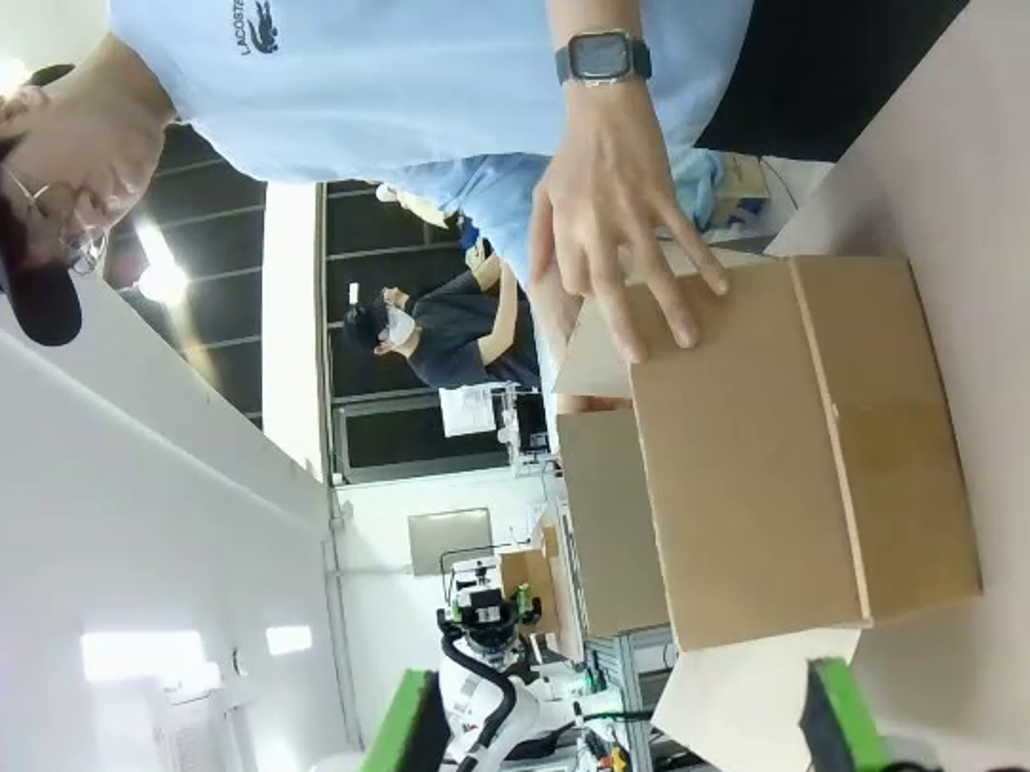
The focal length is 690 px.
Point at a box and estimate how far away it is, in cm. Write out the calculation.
Position in the image: (780, 497)
Edge pixels: (729, 295), (792, 632)
Size in pixels = √((792 − 729)² + (632 − 295)²) = 343 px
Real size ≈ 22.0 cm
Depth = focal length × real size ÷ size in pixels = 690 × 22.0 ÷ 343 = 44.3 cm
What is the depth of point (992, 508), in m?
0.411
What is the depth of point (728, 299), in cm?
43.9
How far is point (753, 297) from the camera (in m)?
0.440
